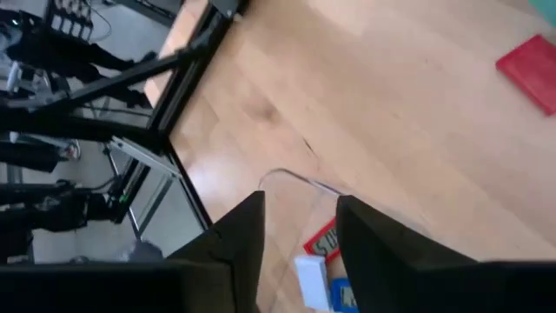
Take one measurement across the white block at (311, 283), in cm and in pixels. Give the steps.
Physical size ≈ 3.5 cm
Opposite edges: (299, 285), (327, 281)
Apparent size = √((327 − 299)² + (285 − 281)²) = 28 px
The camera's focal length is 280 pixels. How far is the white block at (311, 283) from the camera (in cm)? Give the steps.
Distance from the camera = focal length × physical size / apparent size = 280 × 3.5 / 28 = 35.0 cm
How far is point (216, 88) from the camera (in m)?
0.52
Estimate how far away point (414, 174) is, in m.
0.30
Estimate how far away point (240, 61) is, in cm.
48.9
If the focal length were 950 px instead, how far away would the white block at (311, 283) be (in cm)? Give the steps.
Distance from the camera = focal length × physical size / apparent size = 950 × 3.5 / 28 = 118.8 cm
